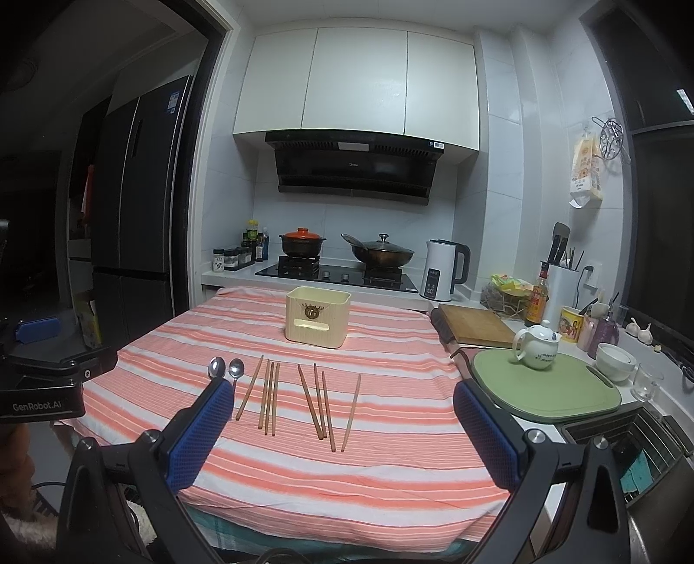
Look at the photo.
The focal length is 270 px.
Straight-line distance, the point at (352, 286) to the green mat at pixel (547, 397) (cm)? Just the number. 87.9
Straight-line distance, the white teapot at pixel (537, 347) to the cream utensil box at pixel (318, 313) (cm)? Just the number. 54.2
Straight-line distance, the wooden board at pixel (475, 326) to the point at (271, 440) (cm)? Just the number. 64.0
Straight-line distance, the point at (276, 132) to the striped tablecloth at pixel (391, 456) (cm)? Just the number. 137.9
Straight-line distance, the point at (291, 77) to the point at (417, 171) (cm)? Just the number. 86.2
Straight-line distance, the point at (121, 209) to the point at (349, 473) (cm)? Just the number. 162.5
